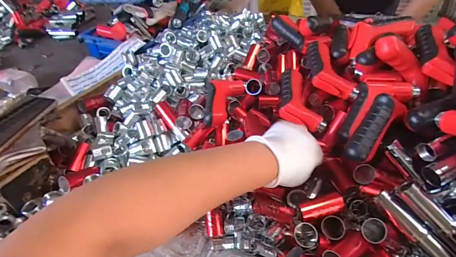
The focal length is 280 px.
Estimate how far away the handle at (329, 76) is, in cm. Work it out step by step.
Edges: (310, 43), (353, 98)
Physical span: about 13.1 cm
Span in pixels = sqrt((353 - 310)^2 + (98 - 43)^2) = 70 px
Depth = focal length * physical span / span in pixels = 280 * 13.1 / 70 = 52.4 cm
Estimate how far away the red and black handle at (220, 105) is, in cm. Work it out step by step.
Edges: (218, 79), (218, 126)
Physical span: about 8.9 cm
Span in pixels = 126 - 79 = 47 px
Depth = focal length * physical span / span in pixels = 280 * 8.9 / 47 = 53.0 cm
